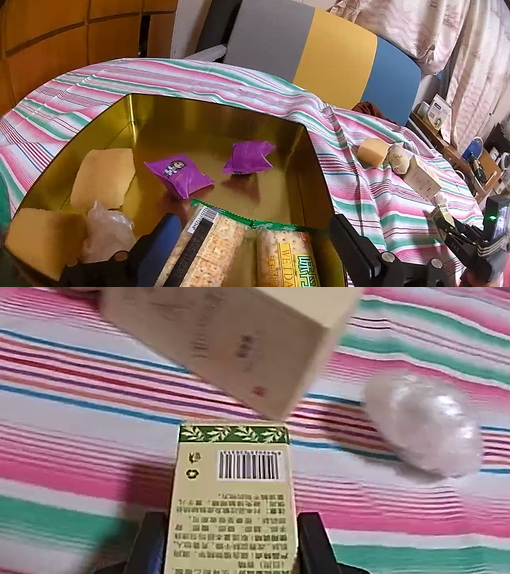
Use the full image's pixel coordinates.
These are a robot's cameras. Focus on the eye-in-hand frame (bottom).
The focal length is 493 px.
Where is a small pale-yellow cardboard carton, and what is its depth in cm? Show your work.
Position in the image: (230, 556)
Edge pixels: (164, 563), (296, 565)
Size in pixels = √((296 − 164)² + (565 − 563)²) = 132 px
True size ≈ 2.9 cm
Depth = focal length × true size ÷ size in pixels = 493 × 2.9 ÷ 132 = 10.8 cm
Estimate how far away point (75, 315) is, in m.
0.21
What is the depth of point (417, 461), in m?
0.19
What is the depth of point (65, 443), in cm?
16.1
